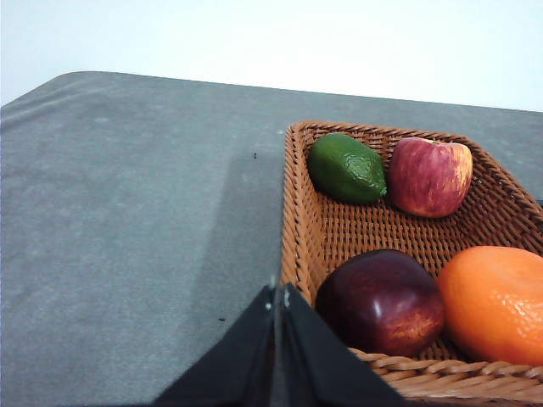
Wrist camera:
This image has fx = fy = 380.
The distance between the lens and the green avocado-like fruit at pixel (346, 168) is 35cm.
The additional distance from the camera to the apple at pixel (428, 176), beyond the orange fruit at pixel (492, 303), is 12cm.
The estimated depth of pixel (366, 41) from the camera is 66cm.
Pixel (496, 100) appears at a camera distance of 72cm.
